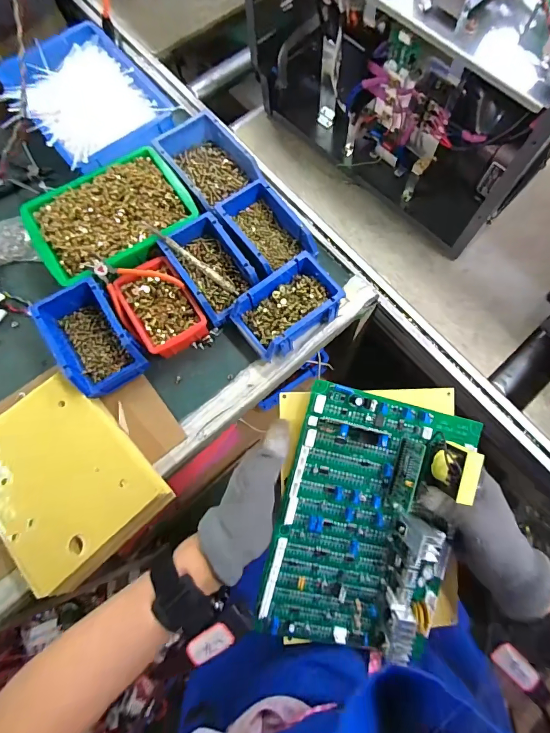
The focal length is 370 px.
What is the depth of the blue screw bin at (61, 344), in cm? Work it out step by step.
Opposite edges: (57, 292), (118, 389)
Real size ≈ 18.0 cm
Size in the image = √((118 − 57)² + (389 − 292)²) = 115 px
Distance = focal length × real size ÷ size in the image = 370 × 18.0 ÷ 115 = 57.9 cm
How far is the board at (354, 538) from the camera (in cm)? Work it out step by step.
Opposite edges: (390, 396), (342, 645)
Real size ≈ 22.9 cm
Size in the image = √((390 − 342)² + (645 − 396)²) = 254 px
Distance = focal length × real size ÷ size in the image = 370 × 22.9 ÷ 254 = 33.4 cm
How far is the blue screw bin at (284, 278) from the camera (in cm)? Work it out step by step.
Opposite edges: (246, 341), (331, 278)
Real size ≈ 17.3 cm
Size in the image = √((331 − 246)² + (341 − 278)²) = 106 px
Distance = focal length × real size ÷ size in the image = 370 × 17.3 ÷ 106 = 60.4 cm
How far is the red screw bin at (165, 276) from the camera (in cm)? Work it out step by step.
Opposite edges: (119, 268), (175, 355)
Real size ≈ 17.0 cm
Size in the image = √((175 − 119)² + (355 − 268)²) = 103 px
Distance = focal length × real size ÷ size in the image = 370 × 17.0 ÷ 103 = 61.1 cm
